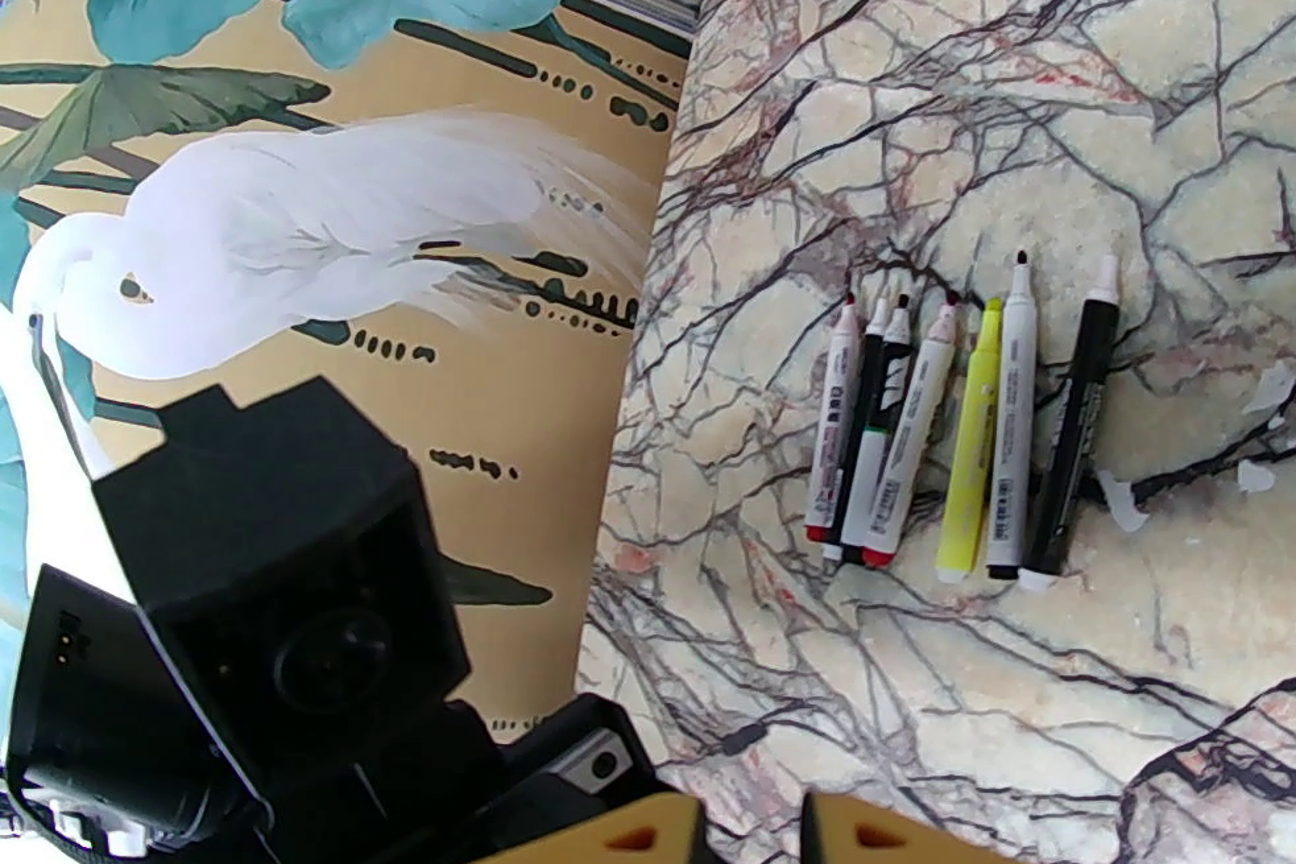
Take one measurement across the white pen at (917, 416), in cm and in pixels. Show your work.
Physical span ≈ 12.7 cm
Endpoints: (873, 565), (952, 300)
Span in pixels = √((952 − 873)² + (565 − 300)²) = 277 px
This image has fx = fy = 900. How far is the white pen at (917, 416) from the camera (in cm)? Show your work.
Depth = focal length × physical span / span in pixels = 900 × 12.7 / 277 = 41.3 cm
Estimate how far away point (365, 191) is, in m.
0.70
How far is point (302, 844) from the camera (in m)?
0.13
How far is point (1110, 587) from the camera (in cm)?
29.7
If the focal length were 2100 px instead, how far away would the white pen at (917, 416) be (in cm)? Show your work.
Depth = focal length × physical span / span in pixels = 2100 × 12.7 / 277 = 96.3 cm
